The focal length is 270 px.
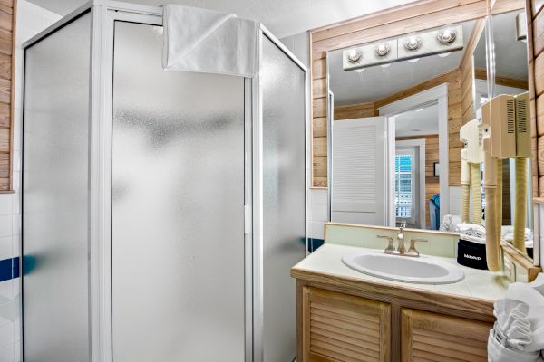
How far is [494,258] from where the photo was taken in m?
1.19

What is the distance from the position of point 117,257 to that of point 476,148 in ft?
5.91

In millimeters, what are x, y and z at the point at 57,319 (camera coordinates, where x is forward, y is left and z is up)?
(1336, 1047, -675)

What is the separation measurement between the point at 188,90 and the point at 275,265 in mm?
1052

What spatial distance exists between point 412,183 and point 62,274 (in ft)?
6.39

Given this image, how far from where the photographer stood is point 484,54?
141cm

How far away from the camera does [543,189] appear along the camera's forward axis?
92cm

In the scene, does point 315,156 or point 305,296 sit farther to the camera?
point 315,156

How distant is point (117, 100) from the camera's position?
114 cm

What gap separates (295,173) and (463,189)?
977 mm

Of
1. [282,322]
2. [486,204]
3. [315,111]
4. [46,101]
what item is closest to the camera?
[486,204]

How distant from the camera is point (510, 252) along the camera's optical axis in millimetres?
1141

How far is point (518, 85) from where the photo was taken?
1.10m

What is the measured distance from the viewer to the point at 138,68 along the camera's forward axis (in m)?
1.17

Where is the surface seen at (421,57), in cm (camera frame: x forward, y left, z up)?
(168, -92, 76)

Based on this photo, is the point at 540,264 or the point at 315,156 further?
the point at 315,156

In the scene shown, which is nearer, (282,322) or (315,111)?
(282,322)

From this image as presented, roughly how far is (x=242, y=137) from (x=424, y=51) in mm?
1256

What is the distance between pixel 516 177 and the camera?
3.55 feet

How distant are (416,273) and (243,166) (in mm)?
1086

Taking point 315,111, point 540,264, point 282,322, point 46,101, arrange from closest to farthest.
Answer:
point 540,264 → point 46,101 → point 282,322 → point 315,111

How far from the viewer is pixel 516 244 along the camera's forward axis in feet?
3.64

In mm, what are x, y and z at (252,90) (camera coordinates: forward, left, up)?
(1375, 98, 453)
